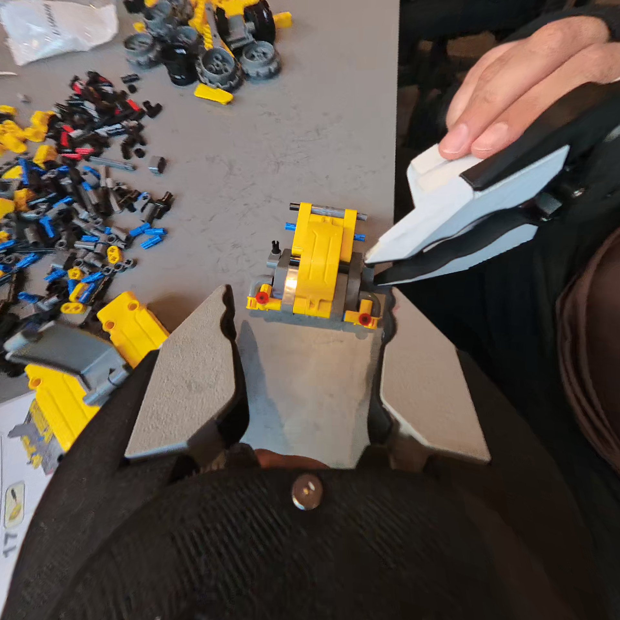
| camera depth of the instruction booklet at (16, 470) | 15.9 centimeters. |
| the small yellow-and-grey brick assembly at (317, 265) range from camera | 16.4 centimeters. |
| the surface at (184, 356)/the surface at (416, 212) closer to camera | The surface at (184, 356). |
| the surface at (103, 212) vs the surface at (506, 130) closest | The surface at (506, 130). |
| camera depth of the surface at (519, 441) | 6.2 centimeters. |
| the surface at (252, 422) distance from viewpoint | 16.4 centimeters. |
